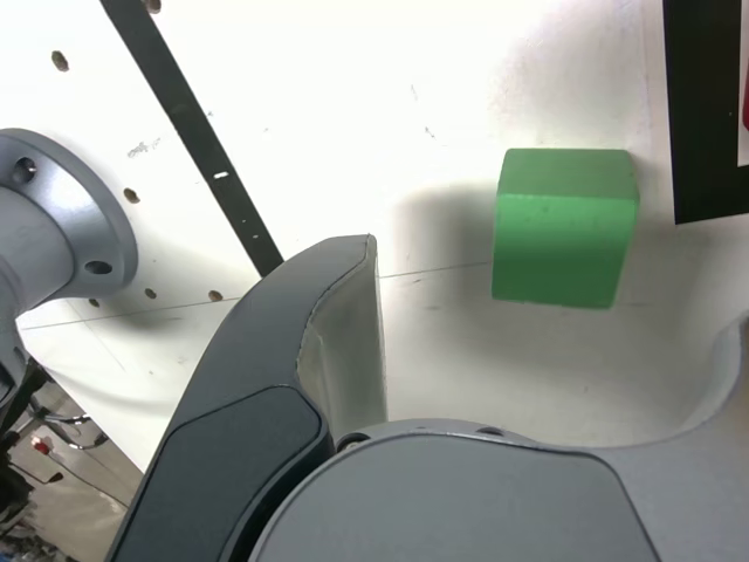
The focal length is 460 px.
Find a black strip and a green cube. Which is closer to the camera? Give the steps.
Black strip: at (192, 130), depth: about 20.6 cm
Green cube: at (564, 228), depth: about 13.6 cm
Depths: 13.6 < 20.6
Closer to the camera: green cube
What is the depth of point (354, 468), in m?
0.059
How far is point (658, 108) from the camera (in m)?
0.146
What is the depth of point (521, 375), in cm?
22.9
